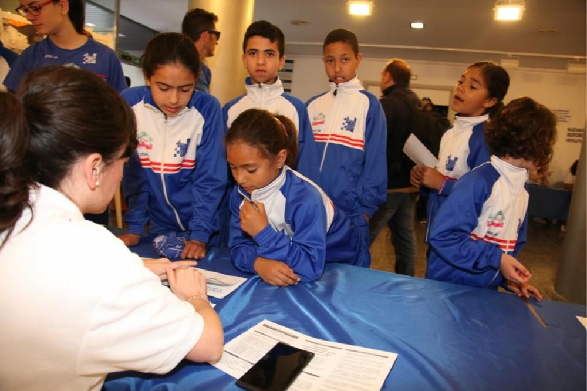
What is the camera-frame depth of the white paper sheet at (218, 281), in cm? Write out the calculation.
Edges: (196, 269), (247, 279)
True size across the line of sight ≈ 17.7 cm
Size in pixels = sqrt((247 - 196)^2 + (279 - 269)^2) = 52 px
Focal length ≈ 400 px
Depth = focal length * true size / size in pixels = 400 * 17.7 / 52 = 136.2 cm
